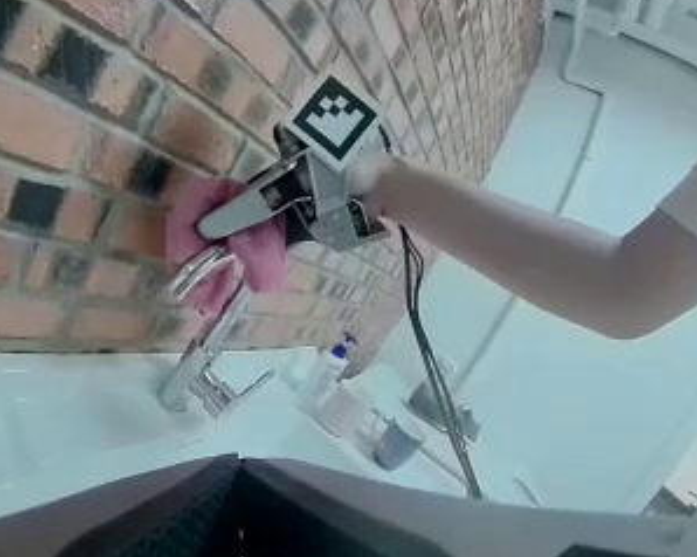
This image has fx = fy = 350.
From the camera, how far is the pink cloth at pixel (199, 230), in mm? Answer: 312 mm
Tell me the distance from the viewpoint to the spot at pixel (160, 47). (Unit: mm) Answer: 244 mm
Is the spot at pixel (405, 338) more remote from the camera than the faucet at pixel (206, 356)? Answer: yes
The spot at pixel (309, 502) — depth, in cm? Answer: 7.6 cm
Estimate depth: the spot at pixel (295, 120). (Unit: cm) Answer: 26.7 cm
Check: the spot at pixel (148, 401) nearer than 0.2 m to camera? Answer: no
